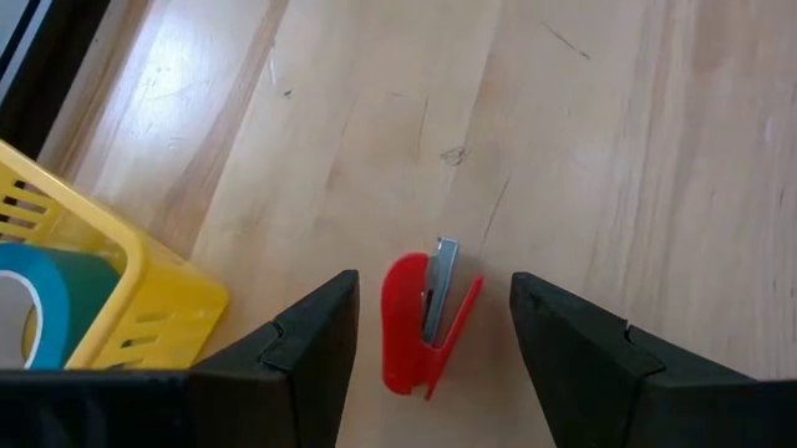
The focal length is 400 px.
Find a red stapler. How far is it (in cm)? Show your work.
Position in the image: (419, 274)
Opposite edges: (386, 384), (453, 239)
Span in the image = √((453 - 386)² + (384 - 239)²) = 160 px
Real span ≈ 5.1 cm
Distance = focal length · real span / span in the image = 400 · 5.1 / 160 = 12.7 cm
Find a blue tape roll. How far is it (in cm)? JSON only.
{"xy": [67, 280], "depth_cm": 13.1}
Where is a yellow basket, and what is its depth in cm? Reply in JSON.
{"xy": [156, 319], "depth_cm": 11.0}
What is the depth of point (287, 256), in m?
0.149
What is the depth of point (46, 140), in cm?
18.4
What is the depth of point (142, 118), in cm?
17.7
